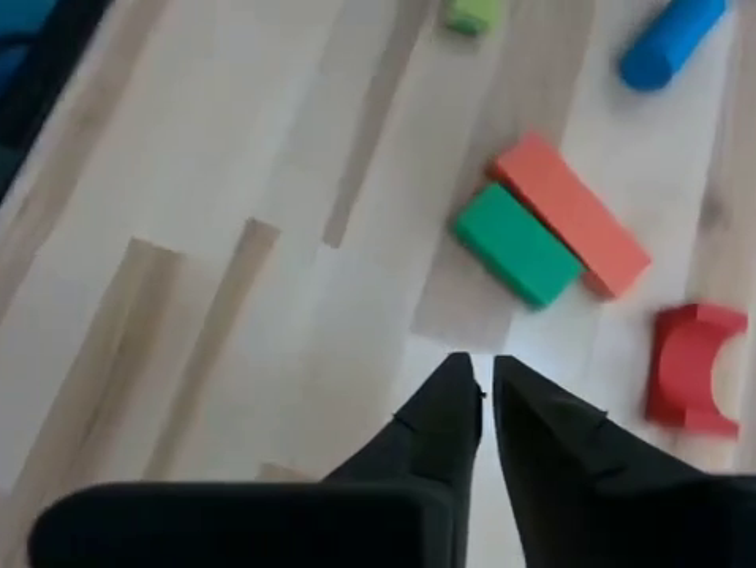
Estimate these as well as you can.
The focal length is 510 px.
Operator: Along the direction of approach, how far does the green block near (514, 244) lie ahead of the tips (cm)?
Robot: The green block near (514, 244): 14 cm.
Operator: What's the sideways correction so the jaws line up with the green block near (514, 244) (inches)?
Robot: 1 in right, roughly.
